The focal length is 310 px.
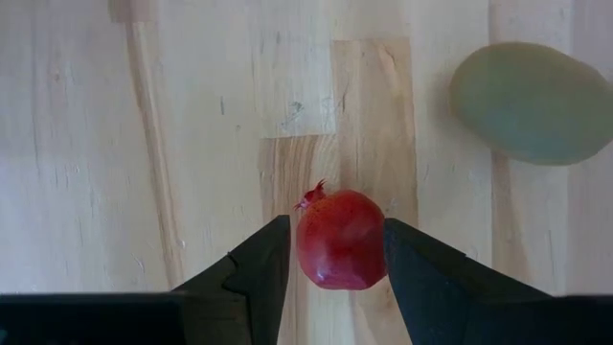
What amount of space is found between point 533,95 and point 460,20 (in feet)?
0.203

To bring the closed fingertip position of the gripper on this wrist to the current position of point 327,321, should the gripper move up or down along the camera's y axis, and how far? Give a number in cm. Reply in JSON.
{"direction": "down", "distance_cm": 6.5}

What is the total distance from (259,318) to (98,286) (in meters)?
0.149

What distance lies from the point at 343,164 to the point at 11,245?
0.592 feet

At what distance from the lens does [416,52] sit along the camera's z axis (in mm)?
163

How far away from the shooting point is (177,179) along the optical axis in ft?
0.536

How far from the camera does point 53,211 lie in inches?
6.35

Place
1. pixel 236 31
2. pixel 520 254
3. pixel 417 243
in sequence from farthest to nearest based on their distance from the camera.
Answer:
pixel 520 254, pixel 236 31, pixel 417 243

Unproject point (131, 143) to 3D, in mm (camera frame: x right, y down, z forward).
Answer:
(-92, -17, 160)

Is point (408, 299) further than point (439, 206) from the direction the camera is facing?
No

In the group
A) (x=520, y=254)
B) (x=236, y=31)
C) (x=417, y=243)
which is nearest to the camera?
(x=417, y=243)

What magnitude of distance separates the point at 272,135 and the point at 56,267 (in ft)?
0.446

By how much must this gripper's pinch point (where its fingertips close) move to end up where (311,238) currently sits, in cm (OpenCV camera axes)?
(-0.9, 0.8, 2.6)

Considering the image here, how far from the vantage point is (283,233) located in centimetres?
9.1

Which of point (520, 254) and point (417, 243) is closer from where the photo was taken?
point (417, 243)

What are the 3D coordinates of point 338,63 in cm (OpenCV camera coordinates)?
(1.5, -5.8, 16.2)

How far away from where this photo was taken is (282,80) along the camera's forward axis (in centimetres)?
16.1

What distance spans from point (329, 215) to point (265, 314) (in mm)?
70

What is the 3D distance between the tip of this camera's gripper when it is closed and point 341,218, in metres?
0.026

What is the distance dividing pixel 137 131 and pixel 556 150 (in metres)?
0.197

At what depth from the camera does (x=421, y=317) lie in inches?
3.07

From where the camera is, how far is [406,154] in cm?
16.9

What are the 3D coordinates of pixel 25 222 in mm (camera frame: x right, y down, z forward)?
(-149, 25, 161)

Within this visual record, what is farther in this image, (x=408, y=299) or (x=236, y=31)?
(x=236, y=31)

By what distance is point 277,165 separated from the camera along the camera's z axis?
16.6cm

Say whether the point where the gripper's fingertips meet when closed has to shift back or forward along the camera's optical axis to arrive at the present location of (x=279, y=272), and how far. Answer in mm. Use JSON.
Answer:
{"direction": "back", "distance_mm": 26}

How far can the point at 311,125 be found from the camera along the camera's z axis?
0.539 ft
